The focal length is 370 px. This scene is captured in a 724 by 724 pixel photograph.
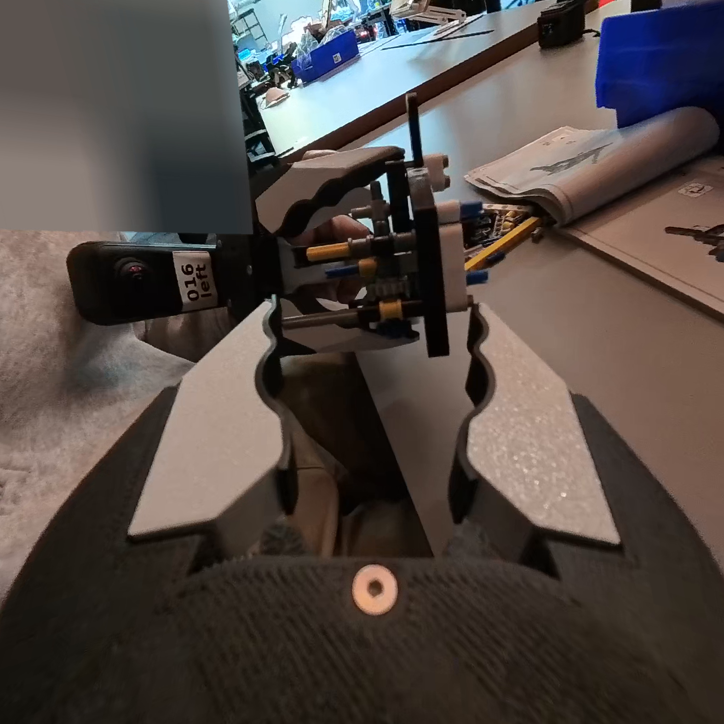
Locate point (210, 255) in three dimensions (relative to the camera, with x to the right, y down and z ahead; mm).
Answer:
(-104, -76, 256)

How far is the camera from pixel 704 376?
17.6 centimetres

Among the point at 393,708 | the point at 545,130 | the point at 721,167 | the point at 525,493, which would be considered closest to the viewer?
the point at 393,708

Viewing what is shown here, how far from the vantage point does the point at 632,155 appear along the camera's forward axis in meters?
0.26

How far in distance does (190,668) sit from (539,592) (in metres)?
0.04

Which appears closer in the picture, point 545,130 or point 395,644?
point 395,644

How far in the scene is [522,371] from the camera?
94 mm

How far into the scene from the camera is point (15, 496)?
6.75 inches

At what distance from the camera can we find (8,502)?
0.17 metres

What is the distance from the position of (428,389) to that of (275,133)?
106.1 centimetres

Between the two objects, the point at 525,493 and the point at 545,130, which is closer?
the point at 525,493

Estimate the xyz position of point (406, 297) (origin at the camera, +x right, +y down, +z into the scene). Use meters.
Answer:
(0.018, -0.026, 0.141)

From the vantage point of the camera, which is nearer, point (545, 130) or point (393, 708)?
point (393, 708)

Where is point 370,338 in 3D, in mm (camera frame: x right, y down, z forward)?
(4, -13, 178)

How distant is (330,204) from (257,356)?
11.8 centimetres

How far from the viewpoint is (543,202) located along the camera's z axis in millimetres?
288

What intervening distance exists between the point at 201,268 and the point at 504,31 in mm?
934

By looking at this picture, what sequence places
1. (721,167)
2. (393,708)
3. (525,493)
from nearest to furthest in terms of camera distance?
(393,708) → (525,493) → (721,167)

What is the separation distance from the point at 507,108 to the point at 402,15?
90.0cm

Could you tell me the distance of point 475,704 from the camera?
0.142ft

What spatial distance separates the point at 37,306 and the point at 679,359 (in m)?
0.34

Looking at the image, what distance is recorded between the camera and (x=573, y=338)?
21.9cm

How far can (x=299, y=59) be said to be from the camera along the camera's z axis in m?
1.64
